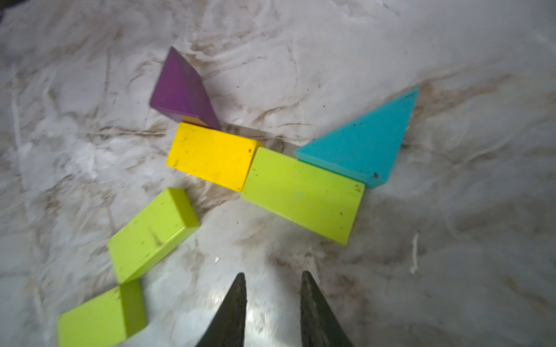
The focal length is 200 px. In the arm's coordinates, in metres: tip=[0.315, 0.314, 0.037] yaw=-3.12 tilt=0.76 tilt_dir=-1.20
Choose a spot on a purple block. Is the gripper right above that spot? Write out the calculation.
Purple block: pixel (180, 100)
Where the gripper would land: (284, 274)
Gap right in the picture ≈ -0.054 m
Gap up in the picture ≈ 0.092 m
Picture right, in the arm's axes = (cos(yaw), sin(yaw)) = (cos(-3.12), sin(-3.12)) = (-1.000, -0.022)
Picture up, in the arm's axes = (-sin(yaw), cos(yaw)) = (0.022, -1.000)
Move = gap right · picture right + gap up · picture up = -0.054 · (-1.000, -0.022) + 0.092 · (0.022, -1.000) = (0.056, -0.091) m
Target = tip + move = (0.315, 0.314) + (0.056, -0.091) = (0.371, 0.223) m
Length of the move = √(0.056² + (-0.091)²) = 0.107 m
Lined up (within 0.02 m)? 0.107 ≥ 0.02, so no
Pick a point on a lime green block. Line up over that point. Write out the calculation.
Lime green block: pixel (307, 194)
Where the gripper would land: (284, 274)
Gap right in the picture ≈ 0.017 m
Gap up in the picture ≈ 0.041 m
Picture right, in the arm's axes = (cos(yaw), sin(yaw)) = (cos(-3.12), sin(-3.12)) = (-1.000, -0.022)
Picture up, in the arm's axes = (-sin(yaw), cos(yaw)) = (0.022, -1.000)
Move = gap right · picture right + gap up · picture up = 0.017 · (-1.000, -0.022) + 0.041 · (0.022, -1.000) = (-0.016, -0.041) m
Target = tip + move = (0.315, 0.314) + (-0.016, -0.041) = (0.299, 0.273) m
Length of the move = √((-0.016)² + (-0.041)²) = 0.044 m
Lined up to begin with (within 0.02 m)? 0.044 ≥ 0.02, so no
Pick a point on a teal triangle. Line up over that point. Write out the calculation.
Teal triangle: pixel (358, 151)
Where the gripper would land: (284, 274)
Gap right in the picture ≈ 0.041 m
Gap up in the picture ≈ 0.055 m
Picture right, in the arm's axes = (cos(yaw), sin(yaw)) = (cos(-3.12), sin(-3.12)) = (-1.000, -0.022)
Picture up, in the arm's axes = (-sin(yaw), cos(yaw)) = (0.022, -1.000)
Move = gap right · picture right + gap up · picture up = 0.041 · (-1.000, -0.022) + 0.055 · (0.022, -1.000) = (-0.040, -0.056) m
Target = tip + move = (0.315, 0.314) + (-0.040, -0.056) = (0.275, 0.258) m
Length of the move = √((-0.040)² + (-0.056)²) = 0.069 m
Lined up to begin with (within 0.02 m)? 0.069 ≥ 0.02, so no
